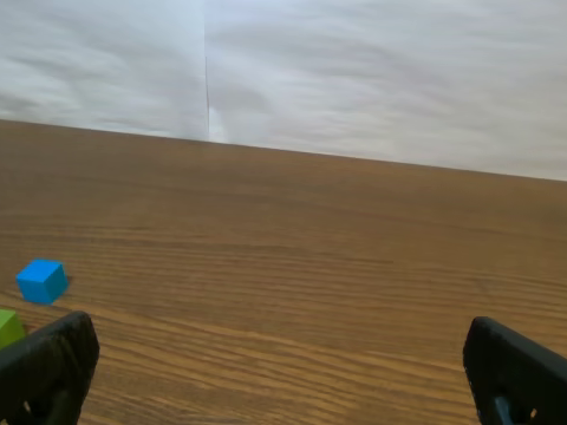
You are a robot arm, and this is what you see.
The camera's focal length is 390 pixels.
The camera is separated from the spot at column 411, row 340 by 0.319 meters.
Seen from the camera, the spot at column 313, row 269 lies at a depth of 0.391 meters.
For the spot at column 543, row 227 versus the spot at column 220, row 262, closer to the camera is the spot at column 220, row 262.
Judging by eye, the spot at column 481, row 361 is 0.090 meters from the camera.
The vector from the spot at column 220, row 262 to the spot at column 313, row 269 has a length of 0.095 meters.
Seen from the camera, the spot at column 144, row 82 lies at a depth of 0.624 meters.
Between the spot at column 543, row 227 and the spot at column 144, row 82, the distance is 0.613 meters.
